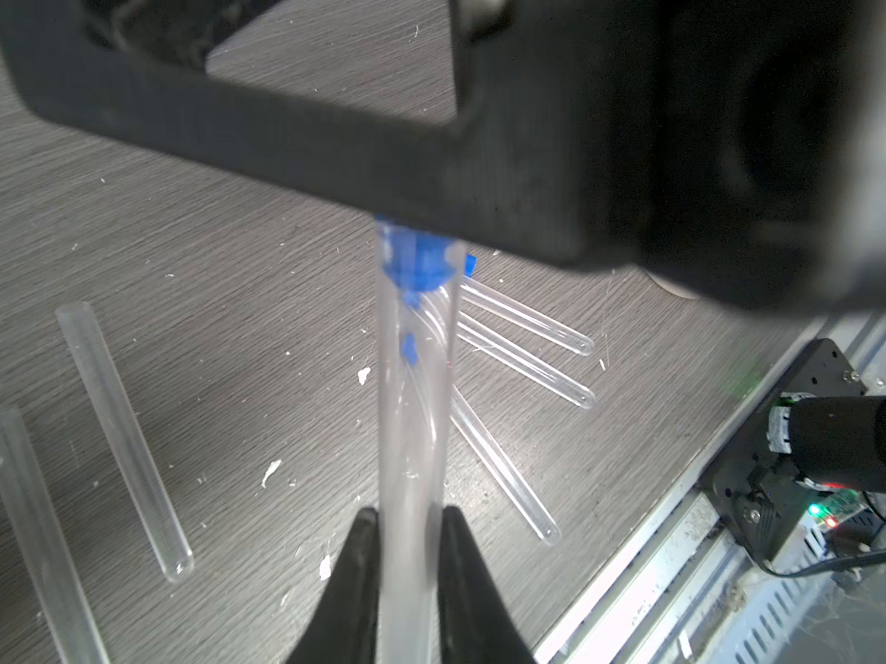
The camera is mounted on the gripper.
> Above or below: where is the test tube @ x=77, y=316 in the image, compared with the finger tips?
above
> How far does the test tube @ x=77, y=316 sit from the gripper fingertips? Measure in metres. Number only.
0.220
